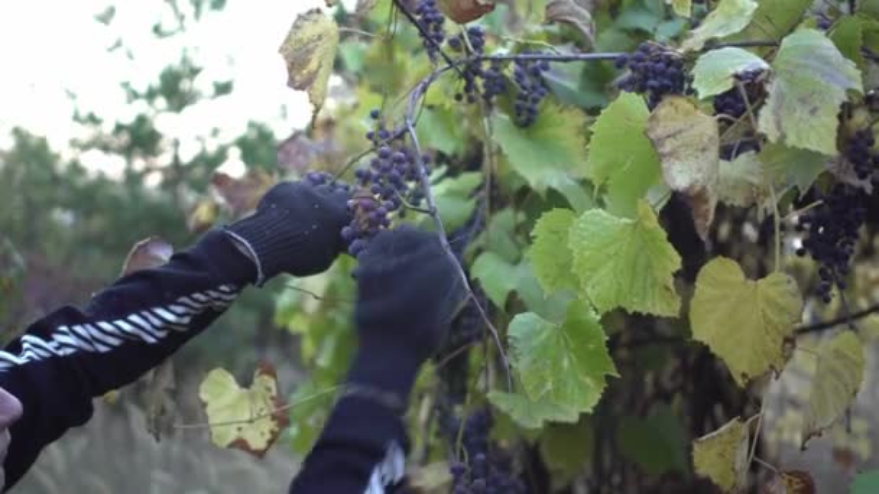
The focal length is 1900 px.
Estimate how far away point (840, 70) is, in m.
1.827
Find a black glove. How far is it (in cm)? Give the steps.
Location: (402, 308)
Endpoints: (383, 392), (418, 230)
Apparent size = √((418 − 383)² + (392 − 230)²) = 166 px
Actual size ≈ 14.8 cm
Depth = focal length × actual size ÷ apparent size = 1900 × 14.8 ÷ 166 = 169.4 cm
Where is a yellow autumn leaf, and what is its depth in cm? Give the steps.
Location: (745, 317)
Endpoints: (706, 265), (781, 369)
Apparent size = √((781 − 706)² + (369 − 265)²) = 128 px
Actual size ≈ 12.9 cm
Depth = focal length × actual size ÷ apparent size = 1900 × 12.9 ÷ 128 = 191.5 cm
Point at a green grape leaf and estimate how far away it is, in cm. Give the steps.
Location: (688, 155)
Endpoints: (671, 97), (707, 236)
Apparent size = √((707 − 671)² + (236 − 97)²) = 144 px
Actual size ≈ 14.0 cm
Depth = focal length × actual size ÷ apparent size = 1900 × 14.0 ÷ 144 = 184.7 cm
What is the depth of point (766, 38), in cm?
199.9
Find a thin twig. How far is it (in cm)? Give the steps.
Location: (437, 221)
Endpoints: (411, 94), (509, 389)
Apparent size = √((509 − 411)² + (389 − 94)²) = 311 px
Actual size ≈ 34.5 cm
Depth = focal length × actual size ÷ apparent size = 1900 × 34.5 ÷ 311 = 210.8 cm
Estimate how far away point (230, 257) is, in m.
2.180
